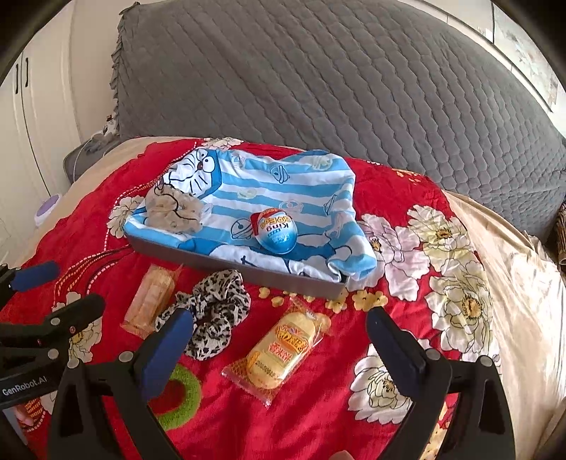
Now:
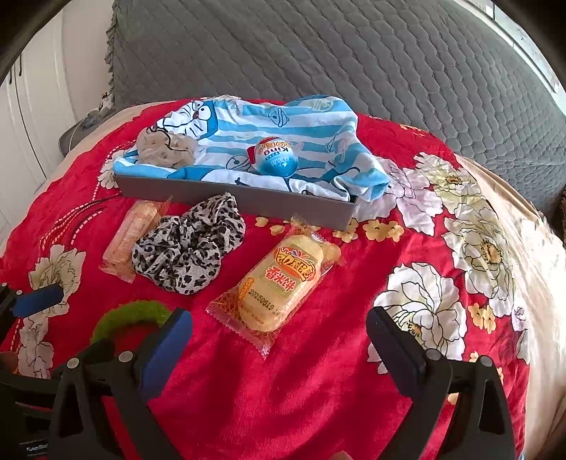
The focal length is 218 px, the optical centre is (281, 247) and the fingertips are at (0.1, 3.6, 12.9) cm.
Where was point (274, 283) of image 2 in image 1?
[275, 355]
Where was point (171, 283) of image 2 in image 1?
[193, 353]
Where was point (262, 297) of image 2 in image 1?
[266, 367]
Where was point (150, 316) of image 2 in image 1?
[176, 377]
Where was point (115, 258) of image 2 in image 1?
[137, 322]
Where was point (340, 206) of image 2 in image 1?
[332, 285]
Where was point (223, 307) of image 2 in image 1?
[235, 371]
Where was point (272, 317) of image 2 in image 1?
[274, 381]
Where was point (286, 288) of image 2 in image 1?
[284, 360]
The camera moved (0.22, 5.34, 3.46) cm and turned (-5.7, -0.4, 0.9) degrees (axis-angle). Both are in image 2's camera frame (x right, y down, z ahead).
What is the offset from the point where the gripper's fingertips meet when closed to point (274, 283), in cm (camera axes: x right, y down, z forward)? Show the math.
Match in image 1: (275, 355)
Lens distortion: too large to triangulate
Estimated depth: about 14.9 cm
Right of the camera = (x - centre x) * depth / focal length = (274 - 281) * 14.9 / 218 = -0.5 cm
Down from the camera = (y - centre y) * depth / focal length = (283 - 247) * 14.9 / 218 = 2.5 cm
From the fingertips = (right, down, depth) - fingertips = (-0.5, 2.5, 14.9) - (0.1, 3.6, 12.9) = (-0.6, -1.1, 2.0) cm
Is that point where the fingertips would close? no
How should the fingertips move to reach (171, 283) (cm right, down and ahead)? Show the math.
Match in image 1: (193, 353)
Lens distortion: too large to triangulate
Estimated depth: about 14.1 cm
Right of the camera: about -7.9 cm
Down from the camera: about 2.6 cm
From the fingertips = (right, down, depth) - fingertips = (-7.9, 2.6, 14.1) - (0.1, 3.6, 12.9) = (-8.0, -1.0, 1.2) cm
Is that point where the fingertips would close? no
